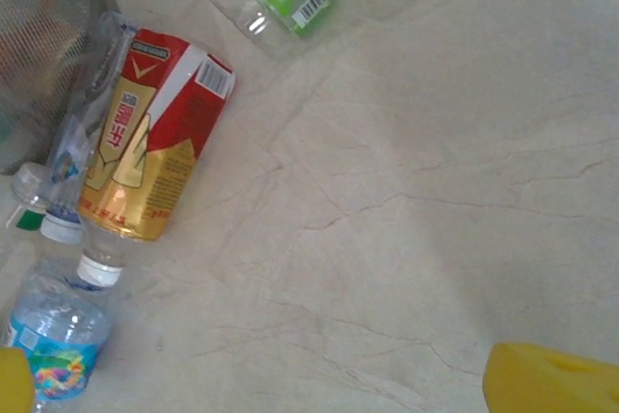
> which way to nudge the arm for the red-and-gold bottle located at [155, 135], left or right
Relative to the end effector, the red-and-gold bottle located at [155, 135] falls on the left.
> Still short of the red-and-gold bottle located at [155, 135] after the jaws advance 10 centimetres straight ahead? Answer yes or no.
Yes
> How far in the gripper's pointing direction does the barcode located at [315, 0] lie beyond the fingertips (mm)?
Measured along the approach axis, the fingertips are short of the barcode located at [315, 0] by 250 millimetres.
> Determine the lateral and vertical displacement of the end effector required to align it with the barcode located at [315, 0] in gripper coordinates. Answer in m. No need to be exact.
The sideways and vertical offset from the gripper's axis to the barcode located at [315, 0] is 0.04 metres right and 0.06 metres up.
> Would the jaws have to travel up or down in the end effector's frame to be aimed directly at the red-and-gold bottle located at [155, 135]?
In the gripper frame, pointing straight at the red-and-gold bottle located at [155, 135] requires the gripper to move down.
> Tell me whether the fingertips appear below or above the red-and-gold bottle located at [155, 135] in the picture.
The fingertips appear below the red-and-gold bottle located at [155, 135] in the picture.
